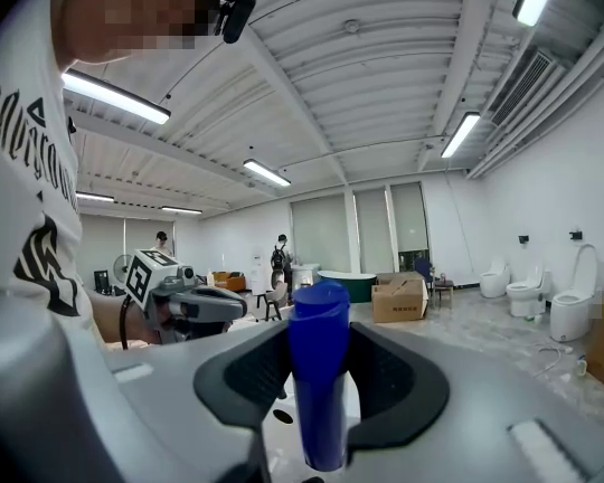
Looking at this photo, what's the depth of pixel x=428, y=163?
It's roughly 290 cm from the lens.
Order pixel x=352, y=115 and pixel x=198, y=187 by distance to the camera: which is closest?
Pixel x=352, y=115 is in front.
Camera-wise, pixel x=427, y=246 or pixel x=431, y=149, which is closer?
Pixel x=431, y=149 is closer.
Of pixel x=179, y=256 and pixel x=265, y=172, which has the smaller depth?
Pixel x=265, y=172 is closer.
